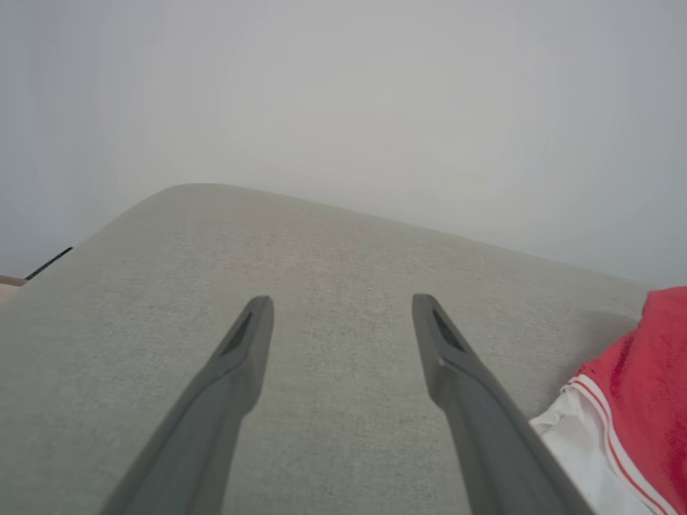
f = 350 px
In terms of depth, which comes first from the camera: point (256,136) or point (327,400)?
Point (327,400)
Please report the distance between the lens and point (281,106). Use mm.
About 554mm
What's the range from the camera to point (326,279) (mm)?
About 319mm
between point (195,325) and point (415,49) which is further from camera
Point (415,49)
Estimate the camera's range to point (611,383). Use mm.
About 259mm
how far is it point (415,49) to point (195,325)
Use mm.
About 464mm
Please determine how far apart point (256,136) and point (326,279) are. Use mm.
About 372mm
